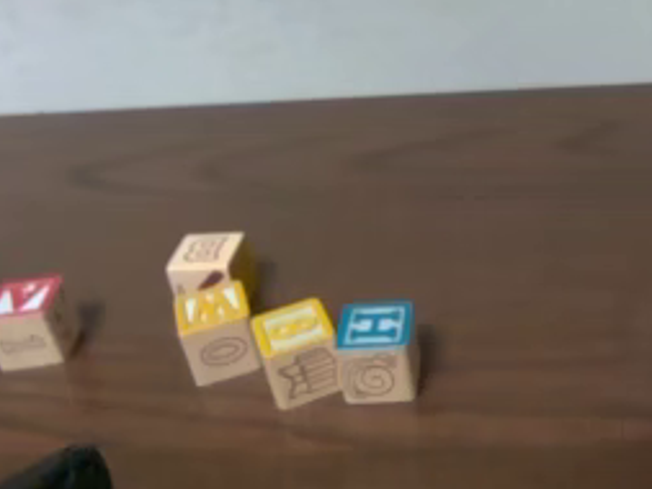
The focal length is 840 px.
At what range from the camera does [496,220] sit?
44.8 centimetres

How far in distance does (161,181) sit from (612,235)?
288 millimetres

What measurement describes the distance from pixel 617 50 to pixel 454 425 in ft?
1.097

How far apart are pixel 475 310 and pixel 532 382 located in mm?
56

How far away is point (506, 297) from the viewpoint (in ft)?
1.285

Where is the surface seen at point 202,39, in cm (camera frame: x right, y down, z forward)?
(-8.4, -14.7, 62.4)

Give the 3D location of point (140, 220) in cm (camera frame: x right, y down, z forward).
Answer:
(-10.3, -1.5, 52.1)

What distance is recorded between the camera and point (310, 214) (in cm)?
49.0

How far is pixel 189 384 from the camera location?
38.7 cm

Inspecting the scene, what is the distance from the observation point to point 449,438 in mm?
326

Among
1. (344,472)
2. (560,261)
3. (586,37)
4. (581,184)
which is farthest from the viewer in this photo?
(586,37)

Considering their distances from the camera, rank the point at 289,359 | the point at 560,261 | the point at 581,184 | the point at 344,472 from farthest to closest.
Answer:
the point at 581,184, the point at 560,261, the point at 289,359, the point at 344,472

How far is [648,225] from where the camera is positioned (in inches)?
16.43

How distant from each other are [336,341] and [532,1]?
0.313 meters

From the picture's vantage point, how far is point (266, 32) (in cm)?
60.8

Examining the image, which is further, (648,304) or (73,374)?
(73,374)

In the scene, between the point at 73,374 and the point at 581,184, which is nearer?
the point at 73,374

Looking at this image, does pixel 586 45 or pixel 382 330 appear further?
pixel 586 45

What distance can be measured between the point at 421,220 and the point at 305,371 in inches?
5.55

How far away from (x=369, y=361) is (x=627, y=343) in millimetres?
111

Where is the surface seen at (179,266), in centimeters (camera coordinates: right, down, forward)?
(-6.4, 1.0, 41.0)

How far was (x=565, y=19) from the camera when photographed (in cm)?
54.5

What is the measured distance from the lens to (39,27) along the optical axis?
25.75 inches
